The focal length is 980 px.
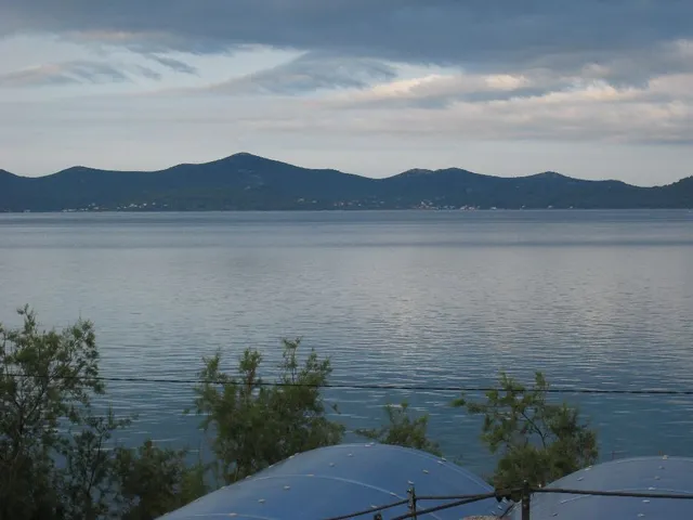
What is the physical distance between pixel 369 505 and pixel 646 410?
120 feet

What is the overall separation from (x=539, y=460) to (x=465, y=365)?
2870 cm

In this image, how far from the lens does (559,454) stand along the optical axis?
35344 millimetres

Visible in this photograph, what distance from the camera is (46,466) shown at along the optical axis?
120 ft

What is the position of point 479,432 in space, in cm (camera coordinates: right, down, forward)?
(647, 843, 4803)

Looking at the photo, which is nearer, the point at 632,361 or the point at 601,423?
the point at 601,423

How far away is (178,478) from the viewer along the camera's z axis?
38.0 metres

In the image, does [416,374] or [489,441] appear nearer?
[489,441]

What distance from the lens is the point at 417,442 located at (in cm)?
3669

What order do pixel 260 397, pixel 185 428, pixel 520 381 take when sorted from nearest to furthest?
pixel 260 397, pixel 185 428, pixel 520 381

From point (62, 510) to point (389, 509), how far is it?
21.4 meters

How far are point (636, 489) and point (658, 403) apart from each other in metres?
36.5

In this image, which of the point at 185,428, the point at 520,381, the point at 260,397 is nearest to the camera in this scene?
the point at 260,397

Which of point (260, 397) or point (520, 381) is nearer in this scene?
point (260, 397)

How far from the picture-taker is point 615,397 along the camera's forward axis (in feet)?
181

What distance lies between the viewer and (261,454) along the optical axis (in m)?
34.4

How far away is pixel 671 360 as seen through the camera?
64.6 m

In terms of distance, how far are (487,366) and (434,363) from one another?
11.2 feet

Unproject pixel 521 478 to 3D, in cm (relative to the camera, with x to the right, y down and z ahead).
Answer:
(587, 732, 3303)

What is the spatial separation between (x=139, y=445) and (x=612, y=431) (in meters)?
22.9

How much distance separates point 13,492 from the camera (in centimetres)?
3488

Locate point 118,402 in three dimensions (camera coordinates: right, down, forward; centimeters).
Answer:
(-1246, 778, 5381)

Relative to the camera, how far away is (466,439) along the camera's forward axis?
46875mm
